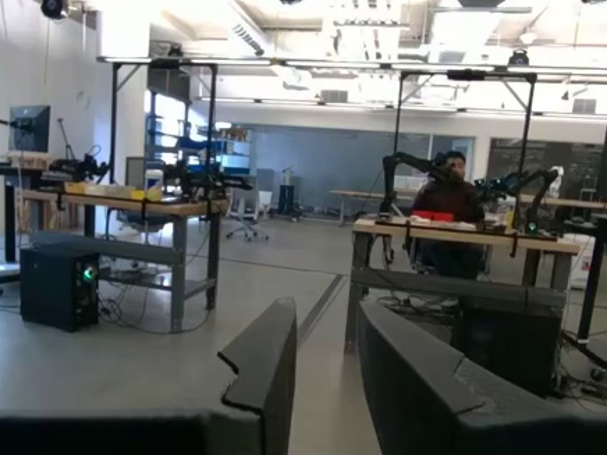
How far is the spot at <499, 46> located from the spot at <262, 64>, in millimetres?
1999 millimetres
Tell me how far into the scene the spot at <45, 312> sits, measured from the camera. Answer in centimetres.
187.3 centimetres
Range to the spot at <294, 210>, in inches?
155.7 inches
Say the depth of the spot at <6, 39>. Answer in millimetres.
3561 millimetres
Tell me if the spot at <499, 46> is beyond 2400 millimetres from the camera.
yes
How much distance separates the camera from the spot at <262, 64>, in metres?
4.046 metres
